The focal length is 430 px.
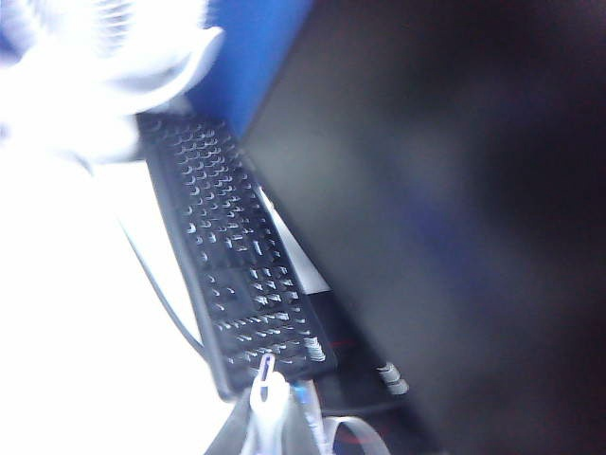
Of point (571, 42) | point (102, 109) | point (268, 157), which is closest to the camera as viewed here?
point (571, 42)

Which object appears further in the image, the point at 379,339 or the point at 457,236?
the point at 379,339

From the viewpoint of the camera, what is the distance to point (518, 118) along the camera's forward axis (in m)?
0.277

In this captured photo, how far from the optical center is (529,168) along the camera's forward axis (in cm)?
28.1

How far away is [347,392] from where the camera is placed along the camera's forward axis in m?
0.515

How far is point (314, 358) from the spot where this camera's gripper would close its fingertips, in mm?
442

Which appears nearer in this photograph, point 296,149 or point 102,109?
point 296,149

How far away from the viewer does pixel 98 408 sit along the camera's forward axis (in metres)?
0.411

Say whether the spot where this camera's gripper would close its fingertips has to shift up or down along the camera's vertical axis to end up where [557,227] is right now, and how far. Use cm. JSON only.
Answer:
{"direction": "up", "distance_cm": 3.7}

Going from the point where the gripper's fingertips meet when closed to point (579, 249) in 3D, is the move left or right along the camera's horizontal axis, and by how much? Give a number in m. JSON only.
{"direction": "right", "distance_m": 0.181}

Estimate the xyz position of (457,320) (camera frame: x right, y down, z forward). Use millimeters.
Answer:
(123, 78, 356)

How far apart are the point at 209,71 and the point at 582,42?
0.522m

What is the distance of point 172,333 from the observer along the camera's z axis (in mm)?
488

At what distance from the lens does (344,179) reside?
400 mm

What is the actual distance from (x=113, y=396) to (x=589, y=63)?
469mm

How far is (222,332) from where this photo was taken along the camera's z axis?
48.5cm

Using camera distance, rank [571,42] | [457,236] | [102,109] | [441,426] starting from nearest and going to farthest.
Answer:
[571,42]
[457,236]
[441,426]
[102,109]

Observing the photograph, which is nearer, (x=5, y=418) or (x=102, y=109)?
(x=5, y=418)

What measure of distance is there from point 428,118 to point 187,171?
389 millimetres

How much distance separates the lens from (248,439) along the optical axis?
0.084m

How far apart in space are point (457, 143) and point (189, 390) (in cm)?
36.5

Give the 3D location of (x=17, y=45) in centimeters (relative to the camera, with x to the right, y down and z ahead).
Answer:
(-38.4, -23.9, 56.7)

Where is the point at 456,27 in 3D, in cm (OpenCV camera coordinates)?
(9.9, -13.2, 28.8)

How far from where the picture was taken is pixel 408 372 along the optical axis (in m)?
0.413

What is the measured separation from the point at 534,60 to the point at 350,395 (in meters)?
0.399

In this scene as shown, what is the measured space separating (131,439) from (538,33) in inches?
18.29

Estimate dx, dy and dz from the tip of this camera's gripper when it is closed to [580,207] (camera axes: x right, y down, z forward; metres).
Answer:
(0.177, -0.049, 0.171)
